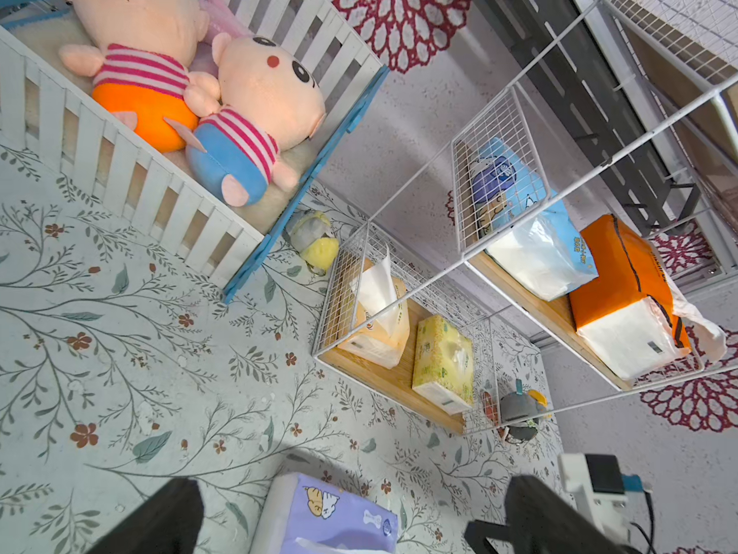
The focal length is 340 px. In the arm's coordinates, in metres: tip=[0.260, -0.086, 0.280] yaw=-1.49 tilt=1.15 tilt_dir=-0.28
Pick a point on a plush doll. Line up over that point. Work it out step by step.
Plush doll: pixel (144, 34)
Spot straight below the gripper: (151, 517)
Error right in the image ≈ -0.133 m
Error up in the image ≈ 0.357 m
Image right, in the arm's axes = (cos(yaw), sin(yaw)) = (cos(-1.49), sin(-1.49)) = (0.081, -0.997)
Image up, in the arm's axes = (-sin(yaw), cos(yaw)) = (0.997, 0.081)
Move = error right × image right + error up × image up = -0.133 × (0.081, -0.997) + 0.357 × (0.997, 0.081) = (0.345, 0.162) m
New position = tip + move = (0.260, -0.086) + (0.345, 0.162) = (0.605, 0.076) m
Distance to move = √(0.345² + 0.162²) = 0.381 m
Lined up already (within 0.02 m)? 0.381 ≥ 0.02, so no
